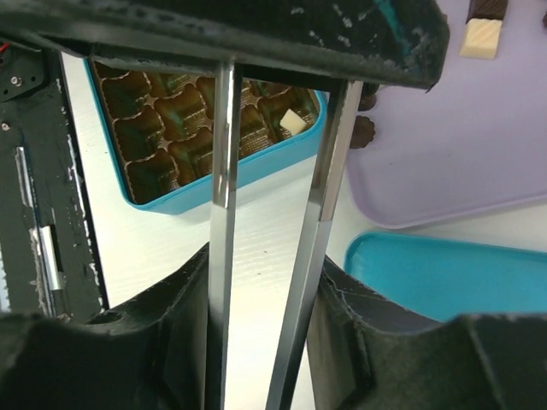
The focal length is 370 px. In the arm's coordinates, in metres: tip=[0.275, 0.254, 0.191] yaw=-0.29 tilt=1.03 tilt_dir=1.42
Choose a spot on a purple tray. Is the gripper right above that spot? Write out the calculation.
Purple tray: at (479, 149)
Spot straight below the gripper: (309, 249)
Error right in the image ≈ 0.139 m
Error up in the image ≈ 0.079 m
Image right, in the arm's axes = (cos(yaw), sin(yaw)) = (cos(-0.29), sin(-0.29)) = (0.958, -0.286)
Image up, in the arm's axes = (-sin(yaw), cos(yaw)) = (0.286, 0.958)
Move = error right * image right + error up * image up = 0.139 * (0.958, -0.286) + 0.079 * (0.286, 0.958) = (0.156, 0.036) m
Goal = tip + move = (0.275, 0.254) + (0.156, 0.036) = (0.431, 0.290) m
Distance to move = sqrt(0.156^2 + 0.036^2) = 0.160 m
Lined up (within 0.02 m)? 0.160 >= 0.02, so no
